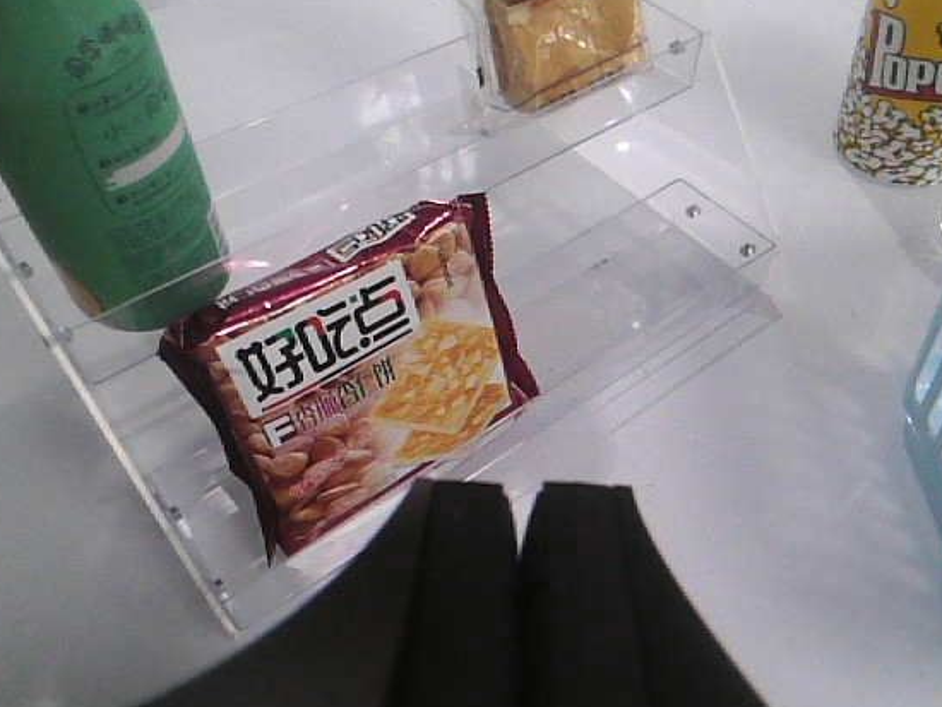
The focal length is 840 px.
Carrying the popcorn cup to the dark red snack bag near (357,365) means a horizontal move to the left in the frame.
Looking at the image, the dark red snack bag near (357,365) is positioned relative to the popcorn cup in this vertical direction: down.
